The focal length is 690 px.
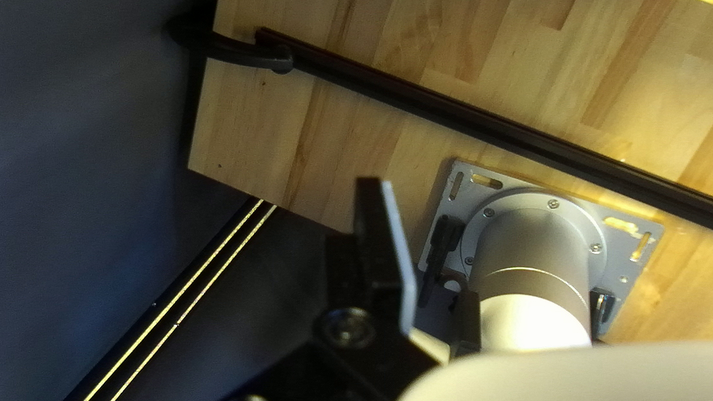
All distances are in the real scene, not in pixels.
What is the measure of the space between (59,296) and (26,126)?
197mm

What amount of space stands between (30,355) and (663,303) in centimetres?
57.3

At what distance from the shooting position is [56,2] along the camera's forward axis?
437mm

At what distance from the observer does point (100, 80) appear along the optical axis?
0.523 metres

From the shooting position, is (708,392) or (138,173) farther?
(138,173)

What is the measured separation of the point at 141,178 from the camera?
25.99 inches

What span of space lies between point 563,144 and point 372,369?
0.531m

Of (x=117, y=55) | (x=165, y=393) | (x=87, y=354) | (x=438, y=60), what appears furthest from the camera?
(x=165, y=393)

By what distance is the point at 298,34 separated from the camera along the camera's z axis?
0.609 metres

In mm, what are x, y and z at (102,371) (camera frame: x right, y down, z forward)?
(-283, 191, 723)

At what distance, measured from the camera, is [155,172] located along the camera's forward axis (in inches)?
27.12

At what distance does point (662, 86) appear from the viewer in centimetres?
55.9

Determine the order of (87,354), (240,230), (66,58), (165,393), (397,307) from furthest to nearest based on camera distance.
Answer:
(240,230), (165,393), (87,354), (66,58), (397,307)

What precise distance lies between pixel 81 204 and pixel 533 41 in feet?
1.317

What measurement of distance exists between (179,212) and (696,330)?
0.554m

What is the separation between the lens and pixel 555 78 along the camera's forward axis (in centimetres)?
57.4

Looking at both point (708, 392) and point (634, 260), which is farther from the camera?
point (634, 260)

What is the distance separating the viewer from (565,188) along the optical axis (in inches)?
23.93

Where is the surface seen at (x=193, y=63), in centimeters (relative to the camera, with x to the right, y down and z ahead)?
(-16.5, -13.9, 67.4)

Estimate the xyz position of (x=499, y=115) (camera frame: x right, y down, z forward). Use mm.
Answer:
(122, -73, 597)

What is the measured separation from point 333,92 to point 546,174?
0.203m

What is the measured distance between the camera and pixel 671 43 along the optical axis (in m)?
0.544

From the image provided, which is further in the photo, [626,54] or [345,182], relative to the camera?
[345,182]
